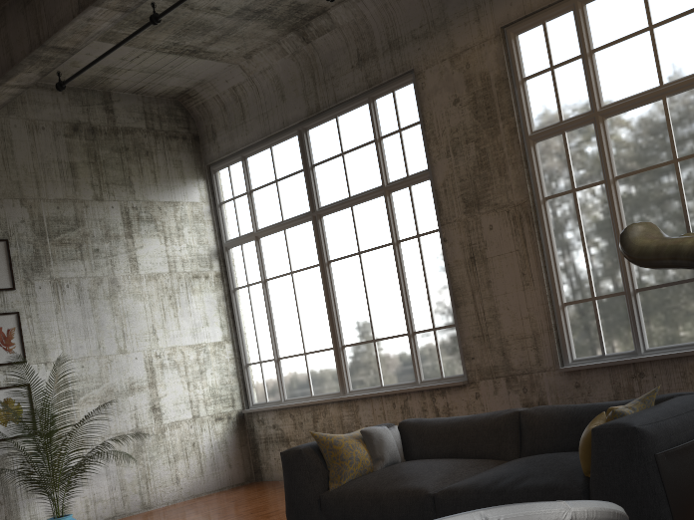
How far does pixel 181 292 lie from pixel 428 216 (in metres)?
3.73

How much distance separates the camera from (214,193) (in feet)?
40.0

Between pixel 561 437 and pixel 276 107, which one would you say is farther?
pixel 276 107

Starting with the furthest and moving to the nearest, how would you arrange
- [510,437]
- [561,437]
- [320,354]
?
1. [320,354]
2. [510,437]
3. [561,437]

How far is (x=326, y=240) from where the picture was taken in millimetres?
10722

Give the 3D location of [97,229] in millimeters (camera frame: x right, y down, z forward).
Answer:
(-3045, -365, 10913)

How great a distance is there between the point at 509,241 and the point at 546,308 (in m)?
0.78

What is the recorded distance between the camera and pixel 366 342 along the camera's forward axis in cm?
1030

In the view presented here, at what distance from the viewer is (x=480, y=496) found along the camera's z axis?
4965mm

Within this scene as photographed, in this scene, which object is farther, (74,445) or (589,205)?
(74,445)

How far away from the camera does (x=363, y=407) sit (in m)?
10.3

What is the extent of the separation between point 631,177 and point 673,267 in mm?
6964

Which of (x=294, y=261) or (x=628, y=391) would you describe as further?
(x=294, y=261)

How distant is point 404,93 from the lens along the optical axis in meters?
9.78

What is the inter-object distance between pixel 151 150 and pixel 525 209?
17.6 feet

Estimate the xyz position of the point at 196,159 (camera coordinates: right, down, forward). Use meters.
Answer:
(-2.04, -1.36, 12.20)

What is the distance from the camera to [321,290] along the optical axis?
10.8 m

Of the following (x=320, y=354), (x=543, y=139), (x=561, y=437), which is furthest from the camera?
(x=320, y=354)

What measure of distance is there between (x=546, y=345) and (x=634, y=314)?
0.95 meters

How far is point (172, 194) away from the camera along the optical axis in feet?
38.7

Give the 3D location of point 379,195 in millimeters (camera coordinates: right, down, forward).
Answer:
(369, -724, 10076)

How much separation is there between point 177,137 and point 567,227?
5.85m

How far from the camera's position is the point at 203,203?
12.1 meters
